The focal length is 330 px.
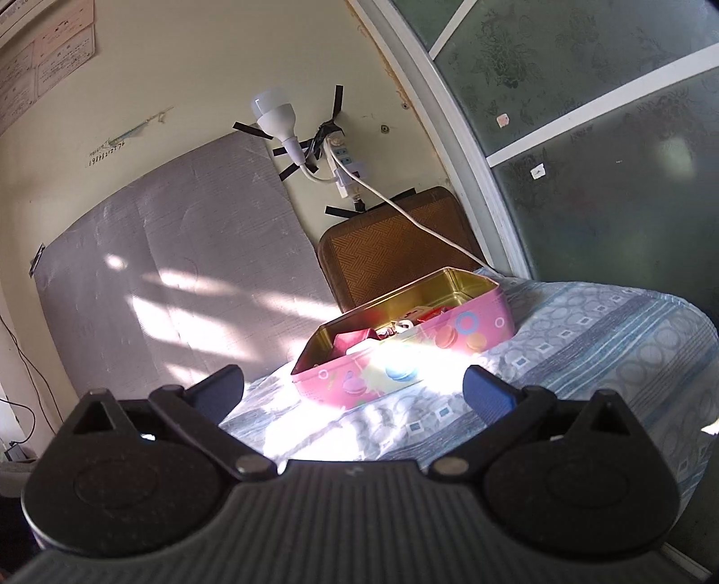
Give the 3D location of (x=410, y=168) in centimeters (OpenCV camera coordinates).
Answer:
(13.2, -28.0, 72.2)

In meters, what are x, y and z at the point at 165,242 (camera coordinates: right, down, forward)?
(-0.397, -0.099, 0.612)

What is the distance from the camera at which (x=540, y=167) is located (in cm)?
45.7

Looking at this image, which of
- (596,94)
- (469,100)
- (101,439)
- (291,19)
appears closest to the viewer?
(101,439)

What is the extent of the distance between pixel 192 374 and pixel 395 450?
0.532 meters

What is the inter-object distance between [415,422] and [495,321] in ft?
0.496

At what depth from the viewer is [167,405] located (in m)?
0.073

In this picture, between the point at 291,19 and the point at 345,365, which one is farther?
the point at 291,19

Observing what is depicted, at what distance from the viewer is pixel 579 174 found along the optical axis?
1.232 feet

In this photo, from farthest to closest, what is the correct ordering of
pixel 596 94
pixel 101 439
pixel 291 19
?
pixel 291 19
pixel 596 94
pixel 101 439

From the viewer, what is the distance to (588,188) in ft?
1.204

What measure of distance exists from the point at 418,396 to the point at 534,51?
492mm

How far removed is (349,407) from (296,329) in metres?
0.330

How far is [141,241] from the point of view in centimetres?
59.8

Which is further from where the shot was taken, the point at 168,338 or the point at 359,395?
the point at 168,338

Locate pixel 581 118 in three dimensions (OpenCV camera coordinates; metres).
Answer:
(0.307, -0.229, 0.321)

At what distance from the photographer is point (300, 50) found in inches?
25.83

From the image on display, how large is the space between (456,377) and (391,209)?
17.47 inches

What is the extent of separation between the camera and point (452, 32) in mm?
457

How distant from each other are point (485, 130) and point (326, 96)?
0.371 metres

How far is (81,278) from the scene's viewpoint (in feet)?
1.847

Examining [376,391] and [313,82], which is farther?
[313,82]

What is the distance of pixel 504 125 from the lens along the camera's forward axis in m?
0.487
